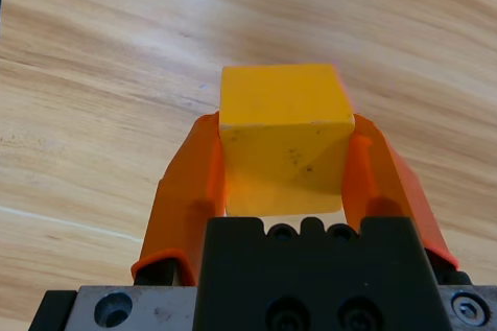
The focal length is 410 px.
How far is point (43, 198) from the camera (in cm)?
24.9
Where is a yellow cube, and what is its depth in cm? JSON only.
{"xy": [284, 115], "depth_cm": 12.6}
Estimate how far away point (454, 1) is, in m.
0.220
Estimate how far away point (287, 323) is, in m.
0.068
